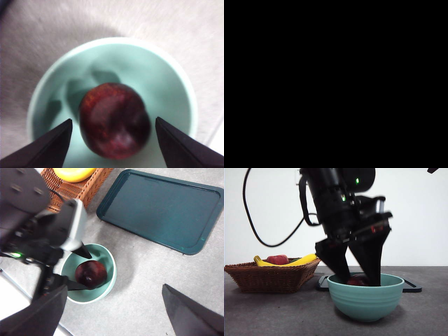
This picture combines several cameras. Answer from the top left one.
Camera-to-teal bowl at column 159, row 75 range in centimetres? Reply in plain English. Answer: The scene depth at the teal bowl at column 159, row 75 is 13.6 centimeters.
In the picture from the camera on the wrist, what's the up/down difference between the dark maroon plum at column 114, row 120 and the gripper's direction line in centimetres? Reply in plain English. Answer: The up/down offset of the dark maroon plum at column 114, row 120 from the tool axis, in the gripper's own frame, is 0.8 centimeters up.
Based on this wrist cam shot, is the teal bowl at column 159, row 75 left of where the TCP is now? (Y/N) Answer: N
